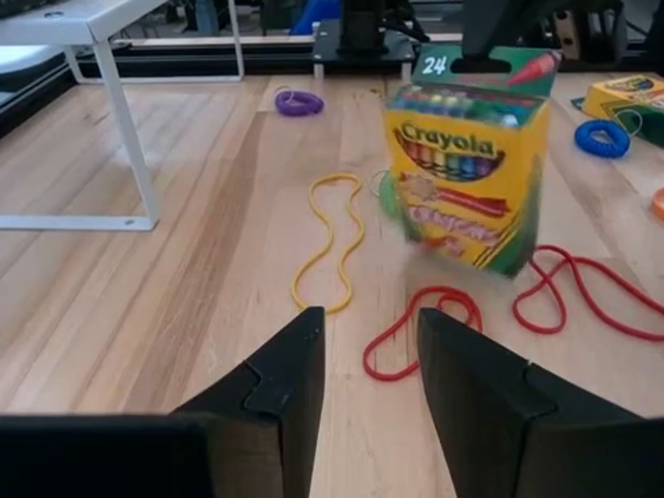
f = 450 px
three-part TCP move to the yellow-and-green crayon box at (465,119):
0.049 m to the right, then 0.043 m up, then 0.111 m forward
